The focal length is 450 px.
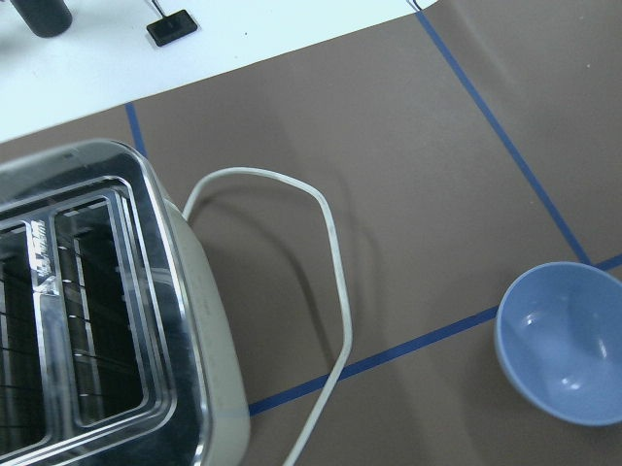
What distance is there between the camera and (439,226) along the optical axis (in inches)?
19.03

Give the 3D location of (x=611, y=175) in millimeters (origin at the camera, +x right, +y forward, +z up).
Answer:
(335, 500, 67)

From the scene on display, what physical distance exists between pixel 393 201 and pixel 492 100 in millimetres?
188

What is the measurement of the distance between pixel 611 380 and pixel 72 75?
0.74 metres

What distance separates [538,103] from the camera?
0.54m

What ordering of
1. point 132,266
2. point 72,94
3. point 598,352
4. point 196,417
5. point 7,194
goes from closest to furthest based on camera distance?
1. point 196,417
2. point 132,266
3. point 7,194
4. point 598,352
5. point 72,94

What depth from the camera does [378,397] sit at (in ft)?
1.37

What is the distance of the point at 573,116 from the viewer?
0.53 meters

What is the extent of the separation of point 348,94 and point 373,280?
242mm

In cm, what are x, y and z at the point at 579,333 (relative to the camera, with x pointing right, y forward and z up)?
(25.3, 42.4, -9.3)

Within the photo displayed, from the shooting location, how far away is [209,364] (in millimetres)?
268

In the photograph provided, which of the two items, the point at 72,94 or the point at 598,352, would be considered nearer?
the point at 598,352

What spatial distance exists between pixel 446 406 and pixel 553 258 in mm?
190

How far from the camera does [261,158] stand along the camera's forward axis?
0.53 m

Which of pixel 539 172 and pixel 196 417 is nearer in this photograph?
pixel 196 417

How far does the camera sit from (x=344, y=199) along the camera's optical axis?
501 mm

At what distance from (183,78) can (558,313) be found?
545mm

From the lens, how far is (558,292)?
1.404 feet

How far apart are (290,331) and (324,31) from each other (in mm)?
442

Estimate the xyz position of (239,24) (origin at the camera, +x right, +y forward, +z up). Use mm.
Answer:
(-106, 670, 313)

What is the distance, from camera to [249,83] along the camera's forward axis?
0.57 m

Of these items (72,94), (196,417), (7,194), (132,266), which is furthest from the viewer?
(72,94)

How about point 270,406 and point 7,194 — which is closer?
point 7,194
